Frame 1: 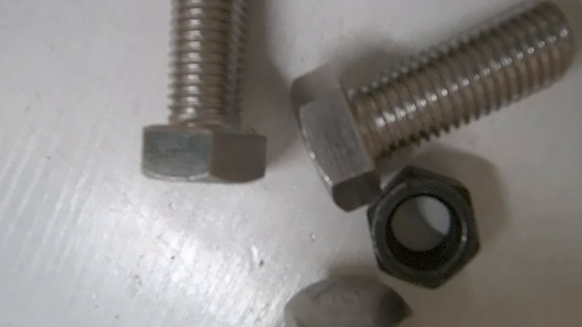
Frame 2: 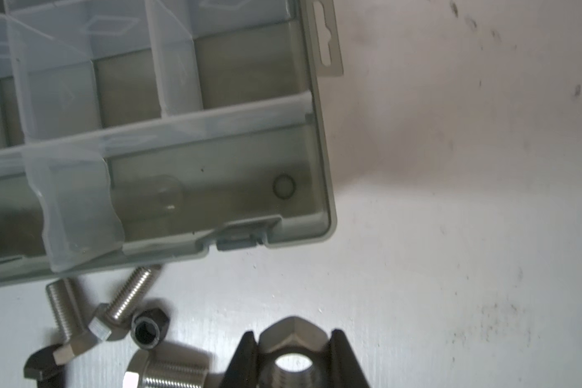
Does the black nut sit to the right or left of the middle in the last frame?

Left.

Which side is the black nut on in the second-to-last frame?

Right.

